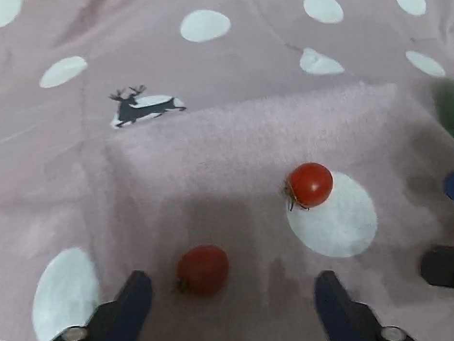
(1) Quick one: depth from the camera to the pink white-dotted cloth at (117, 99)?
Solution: 277mm
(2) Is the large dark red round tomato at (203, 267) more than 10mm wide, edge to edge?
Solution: Yes
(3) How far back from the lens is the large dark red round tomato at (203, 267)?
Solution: 157mm
